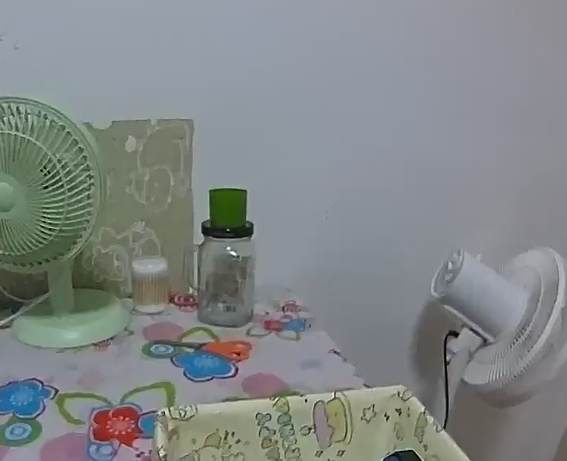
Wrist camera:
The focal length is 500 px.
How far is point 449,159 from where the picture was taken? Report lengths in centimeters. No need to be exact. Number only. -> 90
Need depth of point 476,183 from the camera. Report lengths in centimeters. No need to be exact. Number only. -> 93
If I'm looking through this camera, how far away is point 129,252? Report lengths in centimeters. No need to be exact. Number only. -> 76
